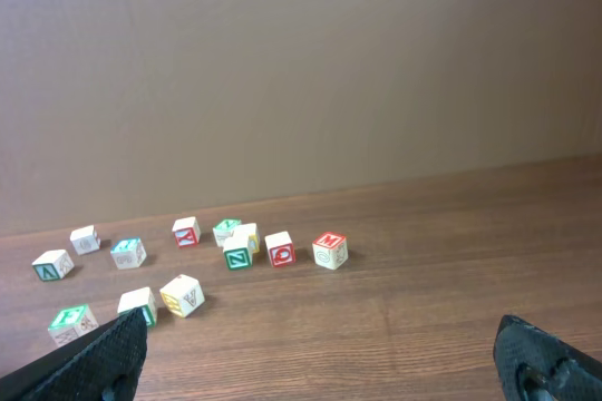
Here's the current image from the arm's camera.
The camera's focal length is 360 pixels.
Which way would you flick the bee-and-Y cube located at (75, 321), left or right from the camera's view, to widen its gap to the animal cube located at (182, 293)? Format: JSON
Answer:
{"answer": "left"}
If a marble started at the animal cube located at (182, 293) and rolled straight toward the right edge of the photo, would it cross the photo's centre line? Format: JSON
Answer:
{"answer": "yes"}
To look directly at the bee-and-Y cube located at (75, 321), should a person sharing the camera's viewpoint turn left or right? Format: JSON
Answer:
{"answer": "left"}
